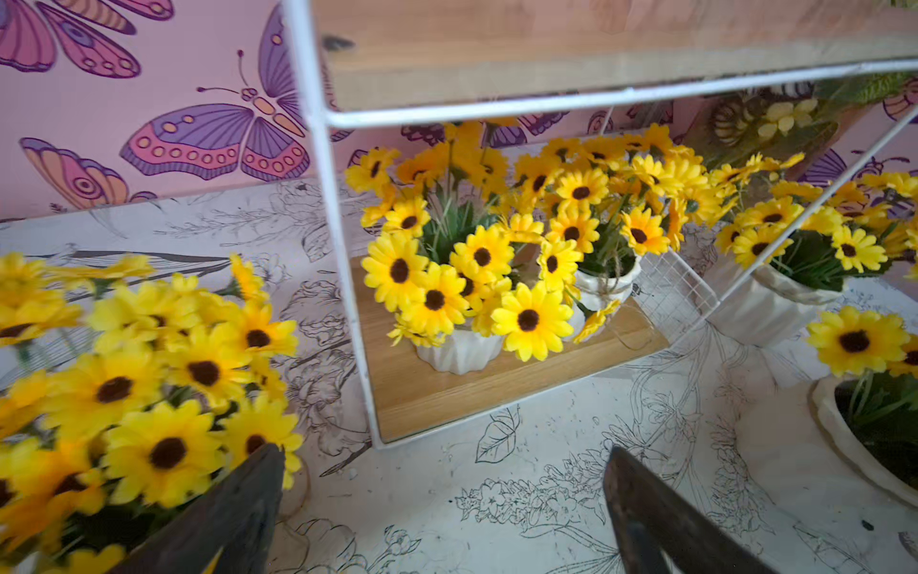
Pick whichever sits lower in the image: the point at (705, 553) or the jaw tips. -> the point at (705, 553)
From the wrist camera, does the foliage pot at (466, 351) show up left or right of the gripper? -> right
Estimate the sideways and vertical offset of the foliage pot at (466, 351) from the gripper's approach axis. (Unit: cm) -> 1.7 to the right / 7.5 down
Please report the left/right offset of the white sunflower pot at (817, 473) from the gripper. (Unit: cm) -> 26.5 to the right
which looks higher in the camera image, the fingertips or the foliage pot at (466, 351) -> the foliage pot at (466, 351)
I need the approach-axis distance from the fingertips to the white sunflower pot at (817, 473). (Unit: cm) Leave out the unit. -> 8.3
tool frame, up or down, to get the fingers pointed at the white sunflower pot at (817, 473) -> down
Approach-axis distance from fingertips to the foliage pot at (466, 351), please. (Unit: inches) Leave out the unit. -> 5.6
